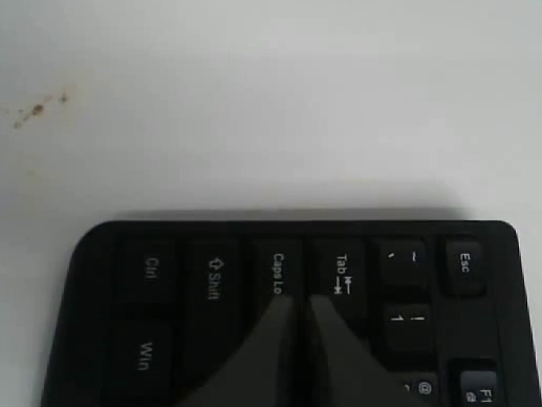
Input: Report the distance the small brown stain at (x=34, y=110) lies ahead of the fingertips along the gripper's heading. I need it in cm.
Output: 8.7 centimeters
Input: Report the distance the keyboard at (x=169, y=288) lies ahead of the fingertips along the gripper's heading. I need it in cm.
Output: 3.3 centimeters
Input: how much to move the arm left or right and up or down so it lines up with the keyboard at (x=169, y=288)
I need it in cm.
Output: Left 3.7 centimeters; up 0.1 centimeters
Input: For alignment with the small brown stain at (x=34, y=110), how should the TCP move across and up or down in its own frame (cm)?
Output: Left 9.3 centimeters; up 4.4 centimeters
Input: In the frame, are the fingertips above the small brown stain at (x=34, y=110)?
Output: No
